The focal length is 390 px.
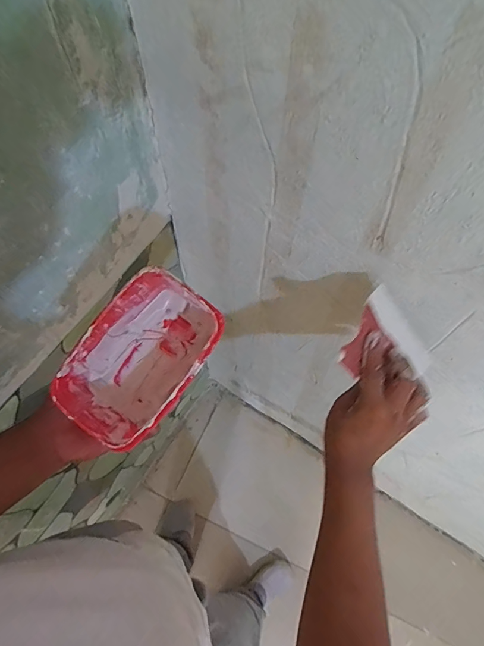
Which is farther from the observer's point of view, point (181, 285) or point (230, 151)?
point (230, 151)

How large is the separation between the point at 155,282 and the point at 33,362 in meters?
0.262

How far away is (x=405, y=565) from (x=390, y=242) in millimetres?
1448

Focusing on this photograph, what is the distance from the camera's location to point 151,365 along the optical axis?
0.432 meters

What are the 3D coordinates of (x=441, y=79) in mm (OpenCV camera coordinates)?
(141, -171, 277)

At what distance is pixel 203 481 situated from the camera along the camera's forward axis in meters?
1.411

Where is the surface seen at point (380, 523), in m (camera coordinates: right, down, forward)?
(0.501, 0.724, 1.421)

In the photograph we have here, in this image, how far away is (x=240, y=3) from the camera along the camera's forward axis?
316mm

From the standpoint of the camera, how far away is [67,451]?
0.393m

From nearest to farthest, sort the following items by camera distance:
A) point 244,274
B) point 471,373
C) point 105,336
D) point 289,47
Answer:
point 289,47 < point 105,336 < point 471,373 < point 244,274

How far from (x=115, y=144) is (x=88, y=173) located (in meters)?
0.049

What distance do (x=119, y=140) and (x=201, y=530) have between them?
1.256 metres

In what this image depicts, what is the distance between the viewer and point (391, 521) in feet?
4.647

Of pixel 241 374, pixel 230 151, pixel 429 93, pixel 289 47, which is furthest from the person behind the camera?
pixel 241 374

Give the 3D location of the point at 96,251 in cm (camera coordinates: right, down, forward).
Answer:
(-20.1, -9.8, 54.1)

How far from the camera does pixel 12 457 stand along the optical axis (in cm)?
38.1

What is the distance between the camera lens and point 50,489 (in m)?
0.802

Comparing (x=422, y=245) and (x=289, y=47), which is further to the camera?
(x=422, y=245)

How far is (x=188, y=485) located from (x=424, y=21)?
4.667ft

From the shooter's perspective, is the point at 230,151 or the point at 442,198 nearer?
the point at 442,198

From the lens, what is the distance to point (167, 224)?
0.671 m

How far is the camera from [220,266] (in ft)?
2.399

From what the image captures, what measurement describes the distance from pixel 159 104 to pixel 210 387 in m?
1.186
